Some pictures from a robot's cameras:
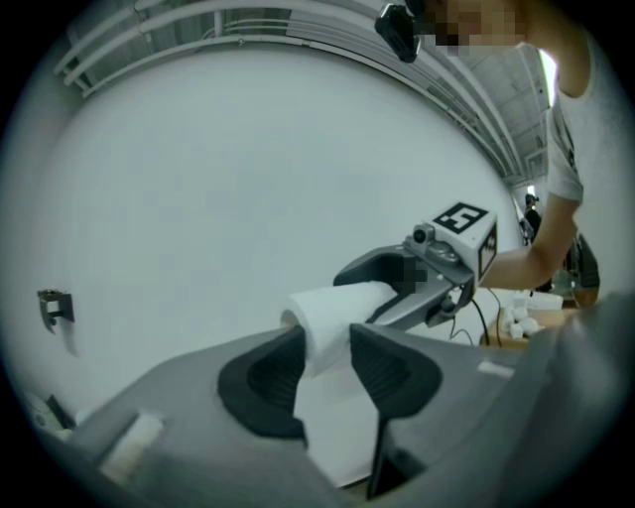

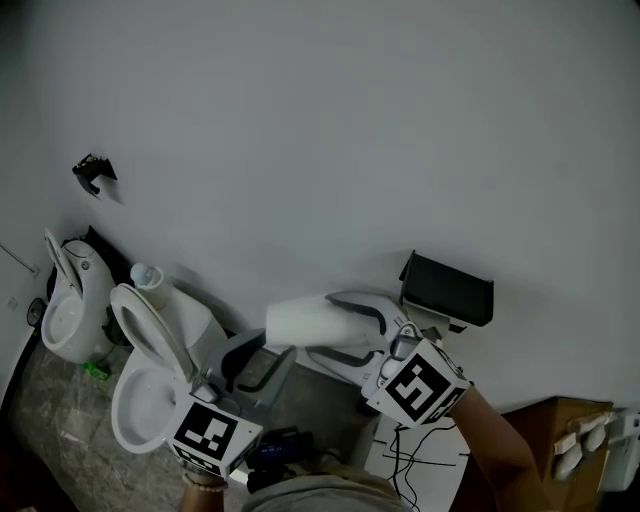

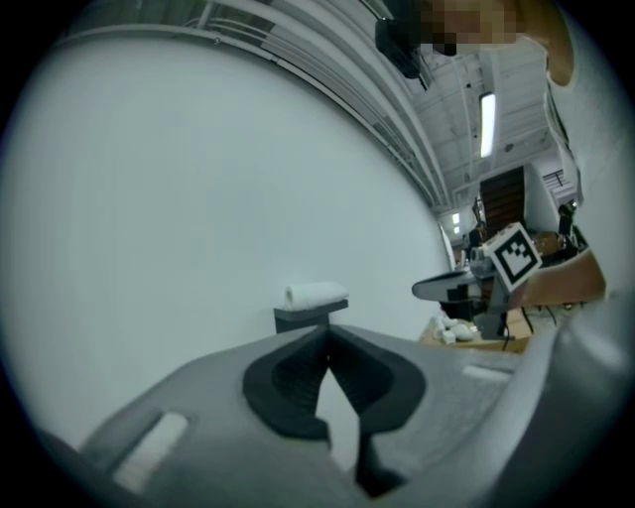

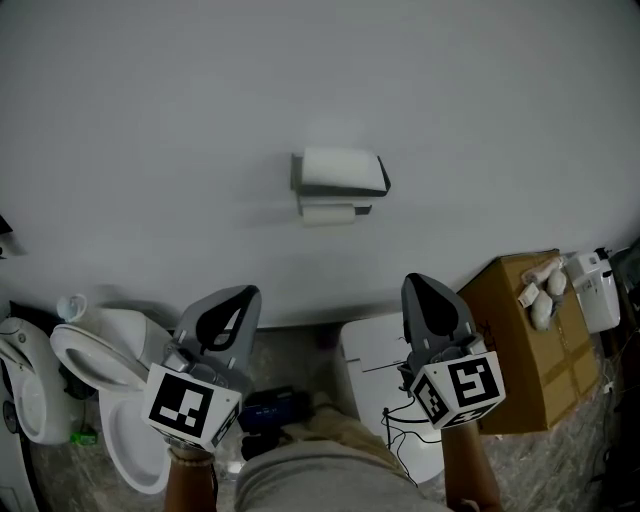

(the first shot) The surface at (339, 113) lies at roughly 0.441 m from the camera.
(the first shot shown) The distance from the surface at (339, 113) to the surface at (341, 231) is 0.478 m.
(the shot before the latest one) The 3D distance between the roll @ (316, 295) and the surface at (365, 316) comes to 0.304 m.
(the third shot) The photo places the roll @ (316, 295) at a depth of 0.324 m.
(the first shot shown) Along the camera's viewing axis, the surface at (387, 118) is 0.532 m out.
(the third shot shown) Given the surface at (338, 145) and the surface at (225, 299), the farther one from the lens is the surface at (338, 145).
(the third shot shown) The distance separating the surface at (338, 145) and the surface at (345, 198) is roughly 0.406 m.
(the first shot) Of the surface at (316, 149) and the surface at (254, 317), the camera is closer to the surface at (254, 317).
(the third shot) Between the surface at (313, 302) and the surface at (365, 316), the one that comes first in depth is the surface at (313, 302).
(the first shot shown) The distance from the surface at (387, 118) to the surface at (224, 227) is 0.817 m.
